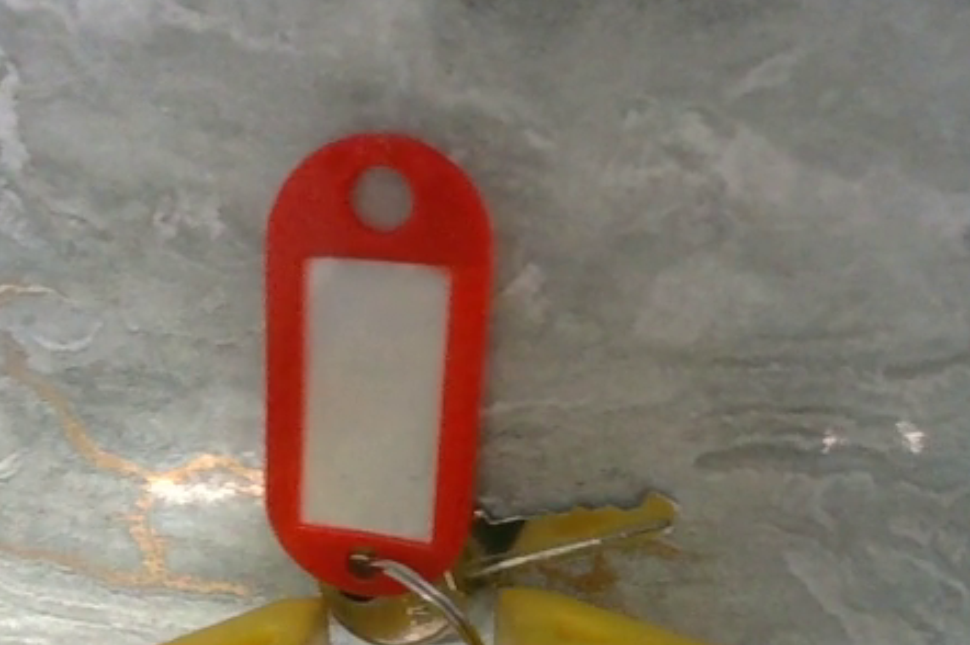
**Question:** Is the red tag at (374, 367) within 4.7cm of the line the gripper points along? True or false?
**Answer:** True

**Question:** Taking the red tag at (374, 367) as the fixed target, in which direction, right or left, must the brass key at (582, 534) travel within the frame?
**Answer:** Left

**Question:** Looking at the photo, should the gripper move up or down to increase its distance from the brass key at (582, 534)?
**Answer:** Down

